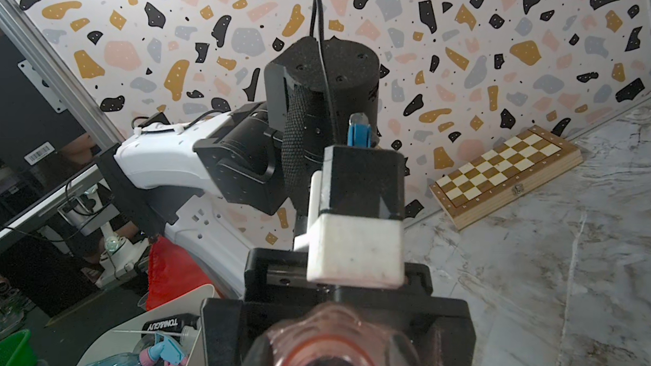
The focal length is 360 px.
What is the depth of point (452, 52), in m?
0.704
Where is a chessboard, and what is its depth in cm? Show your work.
Pixel: (534, 155)
Endpoints: (443, 208), (563, 139)
Size in pixels = √((563 - 443)² + (208 - 139)²) = 138 px
Actual size ≈ 24.1 cm
Distance from the camera = focal length · actual size / size in pixels = 360 · 24.1 / 138 = 62.9 cm
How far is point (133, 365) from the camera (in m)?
0.656
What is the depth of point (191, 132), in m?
0.334
